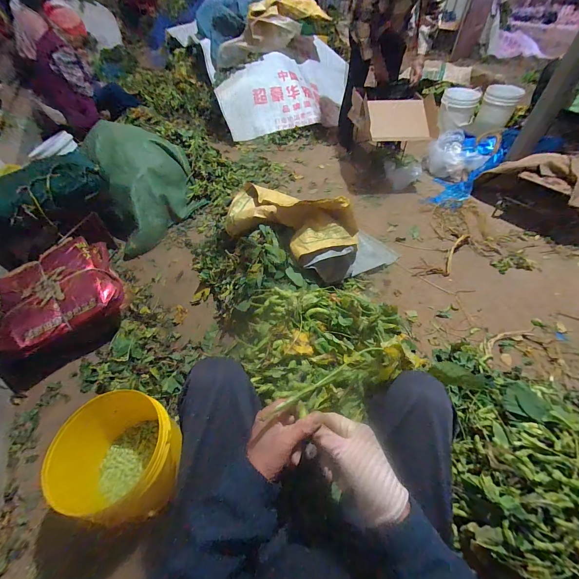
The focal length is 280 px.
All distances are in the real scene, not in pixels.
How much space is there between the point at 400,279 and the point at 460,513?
86.4 cm

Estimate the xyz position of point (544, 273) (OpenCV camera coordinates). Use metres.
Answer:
(1.204, -0.077, 1.314)

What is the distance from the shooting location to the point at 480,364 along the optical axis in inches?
39.86

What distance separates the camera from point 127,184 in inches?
53.86

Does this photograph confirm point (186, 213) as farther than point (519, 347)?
Yes

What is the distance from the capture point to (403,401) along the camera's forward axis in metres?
0.492

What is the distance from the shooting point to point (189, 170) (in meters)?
1.644

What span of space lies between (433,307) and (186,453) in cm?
109.3

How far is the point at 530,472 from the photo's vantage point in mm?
660

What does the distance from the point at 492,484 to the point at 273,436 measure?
65.1cm

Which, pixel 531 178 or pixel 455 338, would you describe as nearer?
pixel 455 338

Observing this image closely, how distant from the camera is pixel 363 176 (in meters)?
1.928

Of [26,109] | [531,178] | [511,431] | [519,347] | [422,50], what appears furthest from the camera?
[26,109]

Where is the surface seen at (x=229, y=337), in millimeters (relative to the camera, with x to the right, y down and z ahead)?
(-244, 194, 1138)

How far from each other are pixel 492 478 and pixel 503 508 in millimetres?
58

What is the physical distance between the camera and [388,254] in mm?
1400

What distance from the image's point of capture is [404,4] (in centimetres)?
167.4

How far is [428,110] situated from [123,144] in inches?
74.63

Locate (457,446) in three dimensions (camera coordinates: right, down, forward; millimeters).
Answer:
(480, 448, 794)

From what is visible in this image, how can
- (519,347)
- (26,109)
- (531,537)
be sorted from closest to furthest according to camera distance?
(531,537)
(519,347)
(26,109)

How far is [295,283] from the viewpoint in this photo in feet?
3.279

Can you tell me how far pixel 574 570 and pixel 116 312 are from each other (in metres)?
1.491

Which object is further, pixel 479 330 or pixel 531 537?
pixel 479 330
